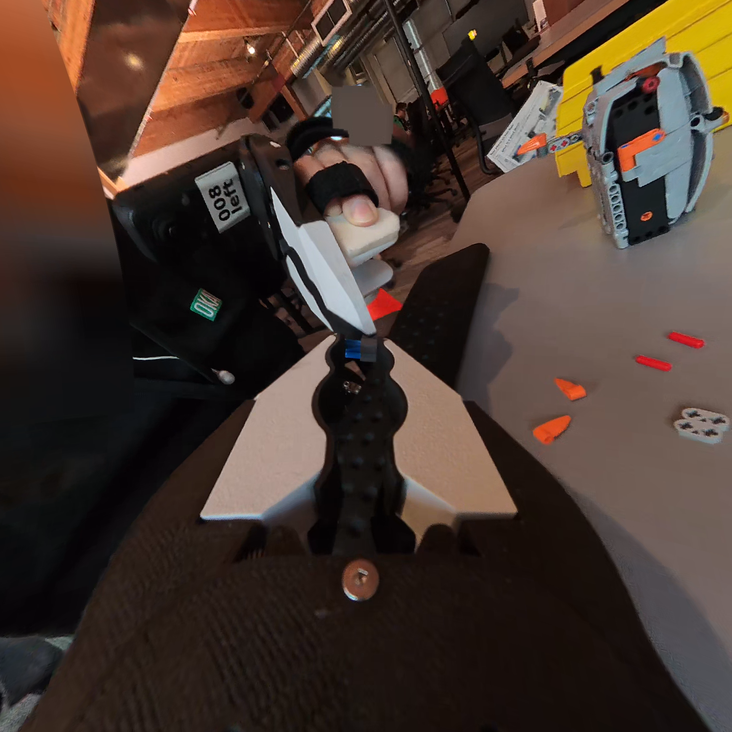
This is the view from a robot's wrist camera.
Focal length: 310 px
[request] What's farther from the viewpoint: the surface at <655, 536> or the surface at <597, 306>? Reply in plain English.
[reply] Out of the surface at <655, 536> and the surface at <597, 306>, the one further from the camera is the surface at <597, 306>.
[request] How far does the surface at <53, 564> lie from the point of view of this shot? Measure in cm. Reply in plain English.
[reply] In camera coordinates, the surface at <53, 564> has a depth of 21.4 cm.
[request] Estimate depth: the surface at <391, 545>. Measure in cm. Reply in plain English.
[reply] The camera sees the surface at <391, 545> at a depth of 17.4 cm.
[request] Between the surface at <533, 109> and the surface at <136, 45>, which is nearer the lens? Reply in plain English.
[reply] Comparing the surface at <136, 45> with the surface at <533, 109>, the nearer to the camera is the surface at <533, 109>.
[request] Give an estimate of the distance between the surface at <597, 306> and the surface at <655, 536>. Measure in cm. Reply in plain English.
[reply] In the real scene, the surface at <597, 306> and the surface at <655, 536> are separated by 16.6 cm, point to point.
[request] How far into the scene is the surface at <296, 617>, counting from the camera? Measure in cm. Reply in plain English.
[reply] The estimated depth of the surface at <296, 617> from the camera is 4.6 cm.
